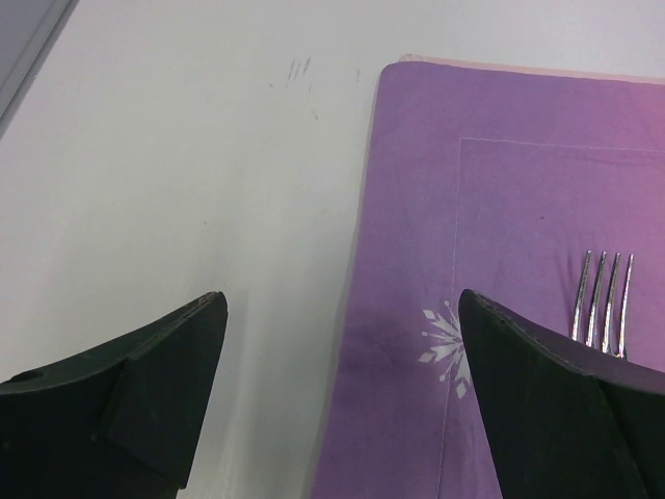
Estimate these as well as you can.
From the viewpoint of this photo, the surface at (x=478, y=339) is 12.7 cm away.
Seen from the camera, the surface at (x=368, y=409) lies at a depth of 16.5 cm.
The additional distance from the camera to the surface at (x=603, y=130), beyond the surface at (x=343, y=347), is 4.4 cm.
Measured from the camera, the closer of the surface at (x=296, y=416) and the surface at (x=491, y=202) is the surface at (x=296, y=416).
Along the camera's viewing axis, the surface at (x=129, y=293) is 19.3 cm out.
